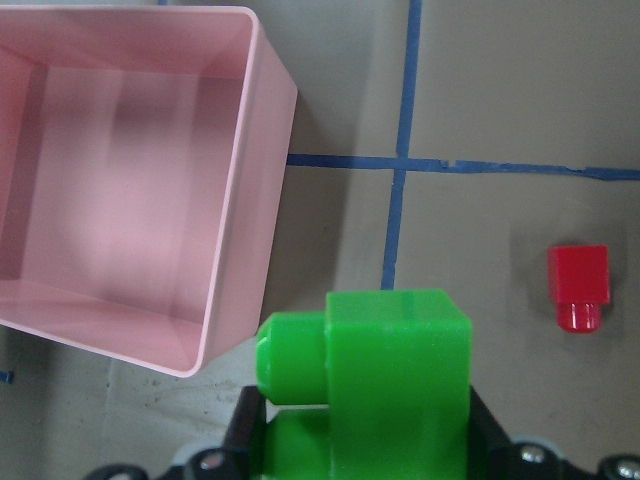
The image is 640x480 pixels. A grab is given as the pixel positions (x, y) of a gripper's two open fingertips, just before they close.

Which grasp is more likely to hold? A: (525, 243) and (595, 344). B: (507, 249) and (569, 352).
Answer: A

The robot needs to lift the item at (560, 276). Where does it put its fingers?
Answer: [[531, 288], [615, 288]]

